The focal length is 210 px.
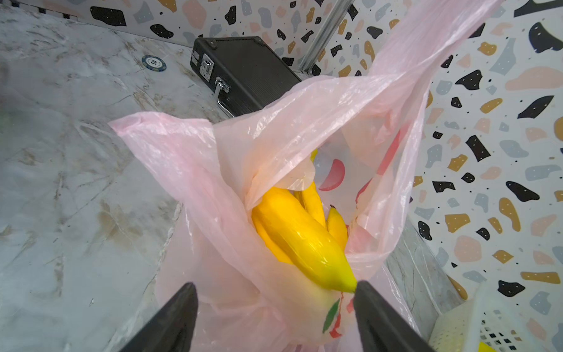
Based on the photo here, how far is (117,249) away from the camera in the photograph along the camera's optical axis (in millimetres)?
222

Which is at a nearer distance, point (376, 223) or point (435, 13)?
point (435, 13)

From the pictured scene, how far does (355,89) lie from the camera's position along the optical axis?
148mm

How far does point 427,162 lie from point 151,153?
62.8 cm

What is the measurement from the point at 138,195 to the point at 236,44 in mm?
362

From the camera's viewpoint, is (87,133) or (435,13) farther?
(87,133)

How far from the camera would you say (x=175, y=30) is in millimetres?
508

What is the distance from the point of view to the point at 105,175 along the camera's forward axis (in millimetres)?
253

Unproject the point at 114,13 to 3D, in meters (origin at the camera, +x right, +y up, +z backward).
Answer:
(-0.354, 0.320, -0.430)

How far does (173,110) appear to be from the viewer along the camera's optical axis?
0.355 metres

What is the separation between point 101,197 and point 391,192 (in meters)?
0.309

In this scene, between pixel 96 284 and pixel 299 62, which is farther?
pixel 299 62

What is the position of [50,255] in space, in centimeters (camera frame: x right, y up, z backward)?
(-22.0, -7.0, -19.5)

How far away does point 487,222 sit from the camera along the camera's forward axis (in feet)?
1.572

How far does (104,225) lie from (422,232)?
0.679 metres

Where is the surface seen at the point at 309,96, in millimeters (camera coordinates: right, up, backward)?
(21, 56, -159)

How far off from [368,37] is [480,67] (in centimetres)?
28.4

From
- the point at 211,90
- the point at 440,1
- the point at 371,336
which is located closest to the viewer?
the point at 371,336

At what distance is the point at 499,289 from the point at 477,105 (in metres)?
0.382

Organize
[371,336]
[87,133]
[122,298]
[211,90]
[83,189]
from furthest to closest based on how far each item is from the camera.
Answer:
[211,90] > [87,133] > [83,189] > [122,298] > [371,336]

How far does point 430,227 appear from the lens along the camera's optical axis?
561mm

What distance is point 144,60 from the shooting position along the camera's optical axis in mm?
378

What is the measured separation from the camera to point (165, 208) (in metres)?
0.268
